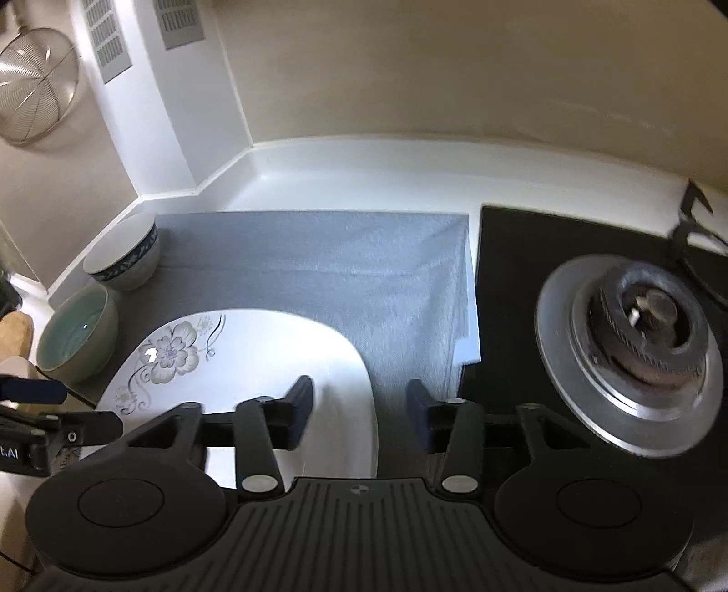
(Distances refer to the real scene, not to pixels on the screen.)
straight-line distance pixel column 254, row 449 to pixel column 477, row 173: 442 mm
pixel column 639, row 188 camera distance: 331 mm
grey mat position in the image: column 319, row 255
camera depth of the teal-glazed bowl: 309 mm
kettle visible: no
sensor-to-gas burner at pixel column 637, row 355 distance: 178 mm
